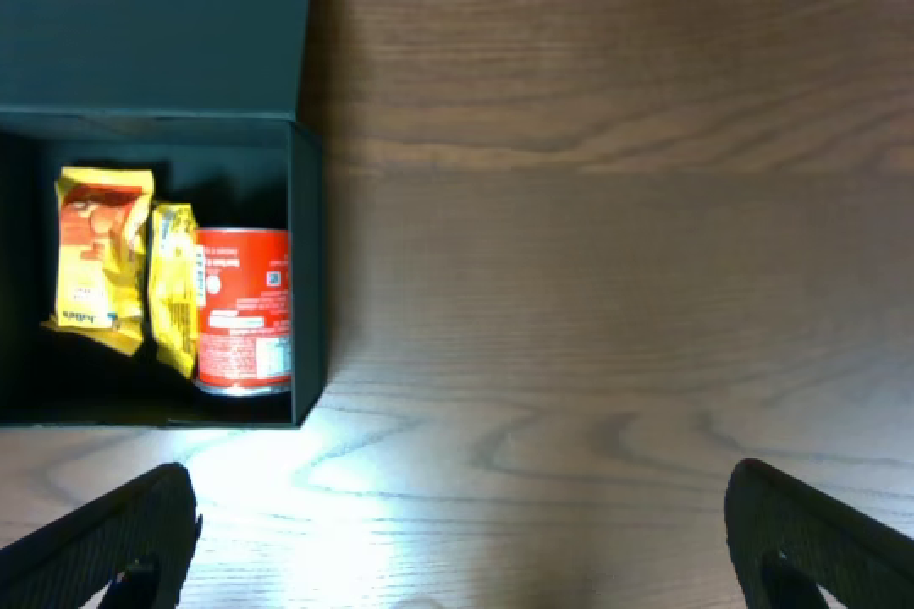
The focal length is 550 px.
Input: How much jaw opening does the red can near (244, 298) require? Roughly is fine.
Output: That'd be about 5 centimeters.
